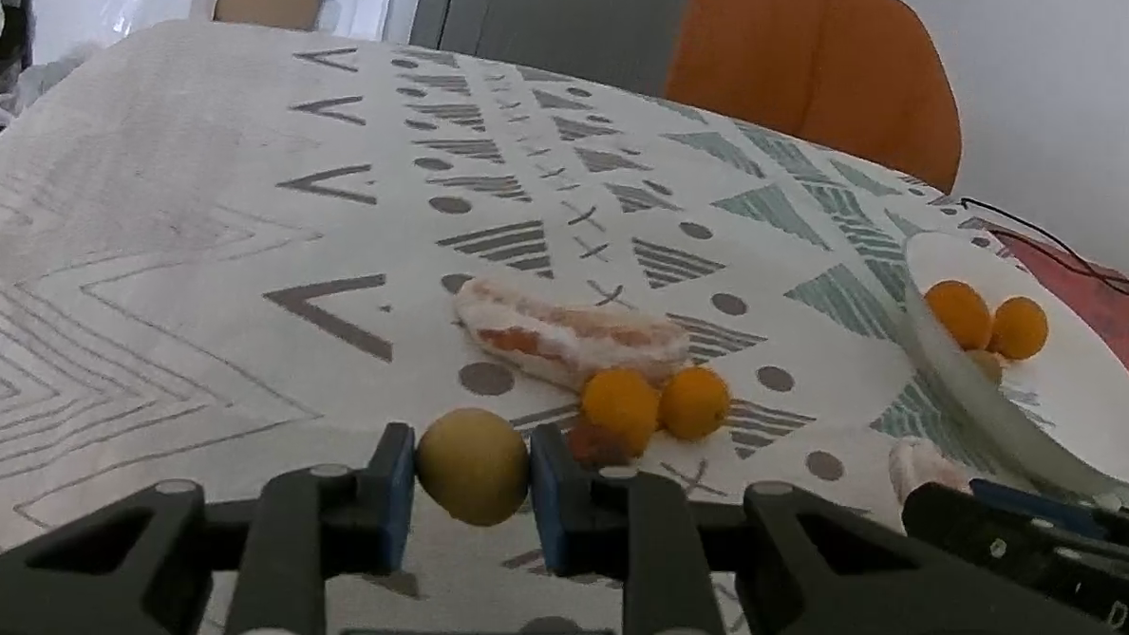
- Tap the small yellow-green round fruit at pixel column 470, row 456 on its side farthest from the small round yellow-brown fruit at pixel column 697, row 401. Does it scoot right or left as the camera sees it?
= right
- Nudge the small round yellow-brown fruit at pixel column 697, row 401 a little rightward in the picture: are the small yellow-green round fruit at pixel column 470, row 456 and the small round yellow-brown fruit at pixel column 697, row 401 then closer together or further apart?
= further apart
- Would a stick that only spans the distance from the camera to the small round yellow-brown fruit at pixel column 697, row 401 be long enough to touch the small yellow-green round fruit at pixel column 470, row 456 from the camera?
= yes
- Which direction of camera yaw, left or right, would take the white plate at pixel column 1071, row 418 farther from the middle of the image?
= left
